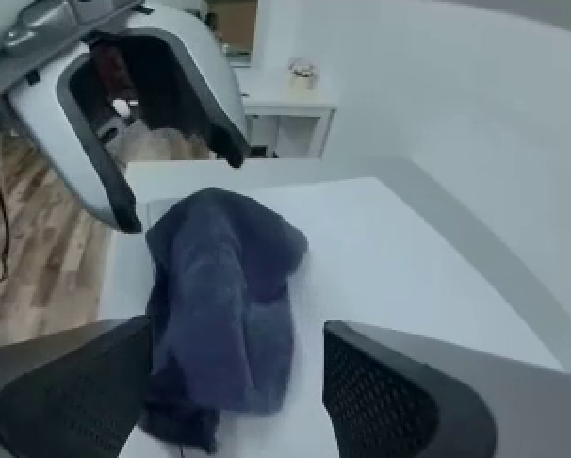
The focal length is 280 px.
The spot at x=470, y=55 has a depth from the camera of 704mm.
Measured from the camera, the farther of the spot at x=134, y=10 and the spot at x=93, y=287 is the spot at x=93, y=287.
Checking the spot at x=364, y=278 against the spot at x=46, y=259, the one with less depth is the spot at x=364, y=278.
